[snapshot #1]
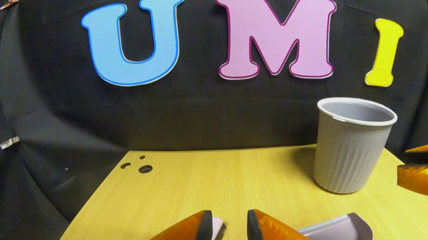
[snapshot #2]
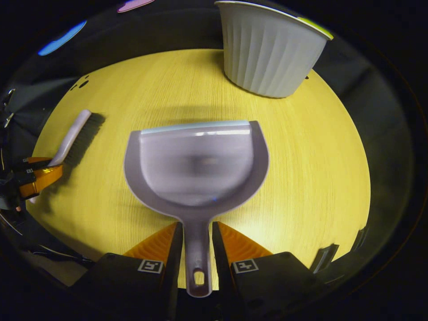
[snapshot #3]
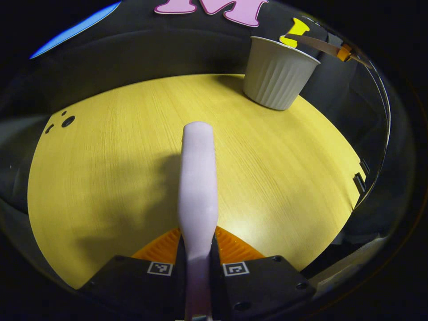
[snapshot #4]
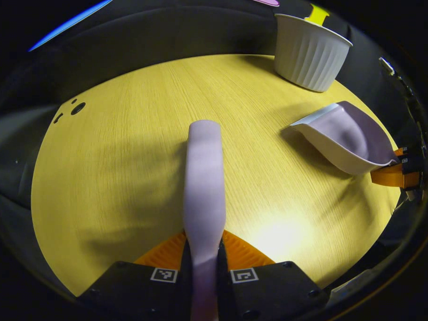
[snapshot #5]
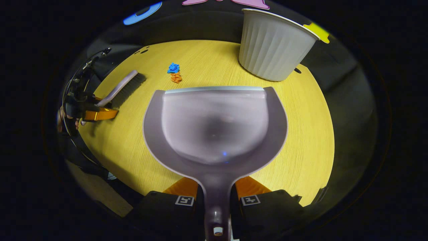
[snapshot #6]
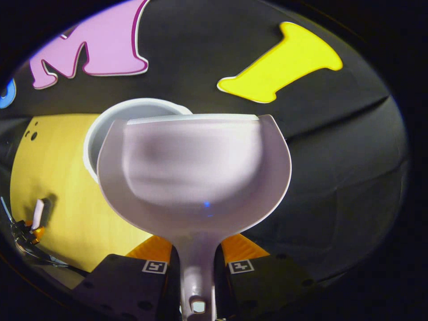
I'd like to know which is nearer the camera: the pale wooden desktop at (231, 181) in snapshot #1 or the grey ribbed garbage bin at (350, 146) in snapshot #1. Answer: the grey ribbed garbage bin
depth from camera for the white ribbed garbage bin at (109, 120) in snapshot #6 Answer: 223 millimetres
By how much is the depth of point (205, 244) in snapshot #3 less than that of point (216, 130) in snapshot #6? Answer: 68 millimetres
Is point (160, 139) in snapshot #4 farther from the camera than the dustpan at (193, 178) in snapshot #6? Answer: yes
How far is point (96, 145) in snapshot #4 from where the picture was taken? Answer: 201 millimetres
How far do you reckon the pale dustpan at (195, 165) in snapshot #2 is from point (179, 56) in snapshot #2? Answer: 406 millimetres
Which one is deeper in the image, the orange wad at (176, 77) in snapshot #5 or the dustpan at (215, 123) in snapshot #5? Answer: the orange wad
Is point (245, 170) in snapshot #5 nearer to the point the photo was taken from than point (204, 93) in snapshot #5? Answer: yes
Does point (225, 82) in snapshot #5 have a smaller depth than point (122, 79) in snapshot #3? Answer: yes
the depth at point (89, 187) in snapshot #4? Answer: 163 millimetres
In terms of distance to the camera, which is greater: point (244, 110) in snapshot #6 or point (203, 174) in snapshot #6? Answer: point (244, 110) in snapshot #6
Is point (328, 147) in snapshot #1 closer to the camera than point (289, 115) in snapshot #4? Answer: no
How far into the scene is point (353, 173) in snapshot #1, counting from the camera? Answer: 398 millimetres
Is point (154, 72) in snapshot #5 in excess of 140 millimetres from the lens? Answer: yes
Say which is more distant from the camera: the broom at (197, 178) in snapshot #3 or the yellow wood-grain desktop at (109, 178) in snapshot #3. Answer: the yellow wood-grain desktop
